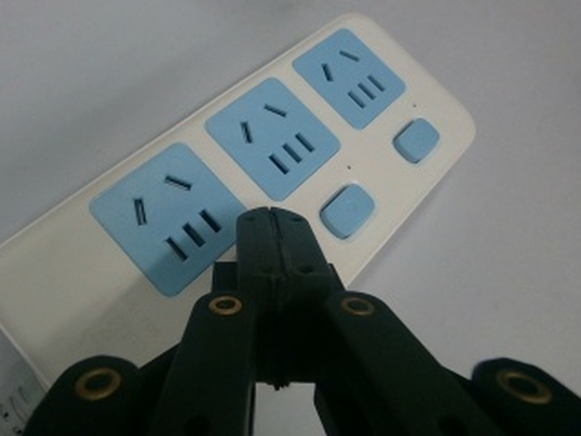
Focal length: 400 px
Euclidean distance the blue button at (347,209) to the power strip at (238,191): 3.5 centimetres
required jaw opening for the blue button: 1.2 centimetres
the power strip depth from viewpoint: 11.7 centimetres
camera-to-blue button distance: 12.2 centimetres
